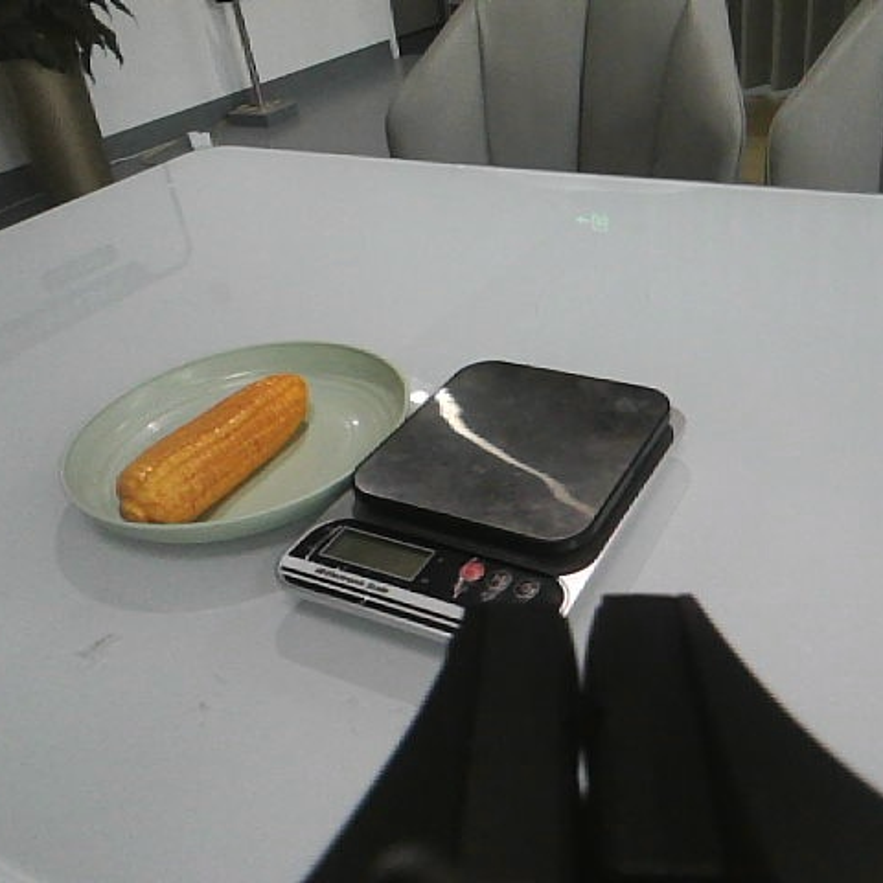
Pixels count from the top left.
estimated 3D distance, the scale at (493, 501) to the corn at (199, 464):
0.168 meters
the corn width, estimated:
0.045 meters
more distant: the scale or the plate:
The plate
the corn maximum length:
0.129 meters
